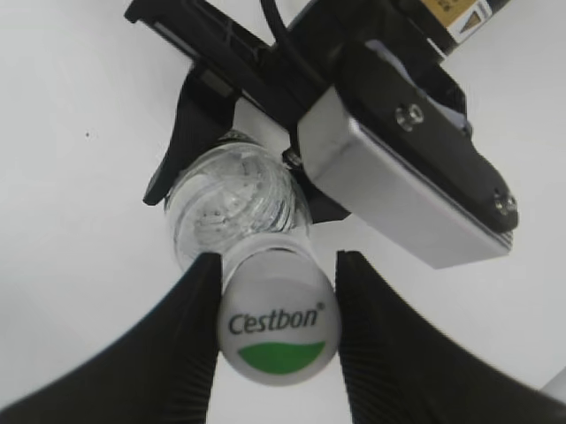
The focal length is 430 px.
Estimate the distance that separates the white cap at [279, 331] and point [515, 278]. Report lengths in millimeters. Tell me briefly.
329 millimetres or so.
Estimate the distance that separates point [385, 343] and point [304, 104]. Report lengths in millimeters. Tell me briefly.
97 millimetres or so.
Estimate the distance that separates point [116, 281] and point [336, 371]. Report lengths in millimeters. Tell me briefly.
182 millimetres or so.
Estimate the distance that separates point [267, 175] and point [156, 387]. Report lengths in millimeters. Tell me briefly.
109 millimetres or so.
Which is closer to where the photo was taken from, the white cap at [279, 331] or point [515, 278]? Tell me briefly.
That would be the white cap at [279, 331].
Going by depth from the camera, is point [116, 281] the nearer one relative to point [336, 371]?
yes
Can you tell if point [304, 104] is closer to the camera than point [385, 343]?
no
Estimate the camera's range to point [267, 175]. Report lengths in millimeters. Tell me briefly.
The camera is 166 millimetres from point [267, 175].
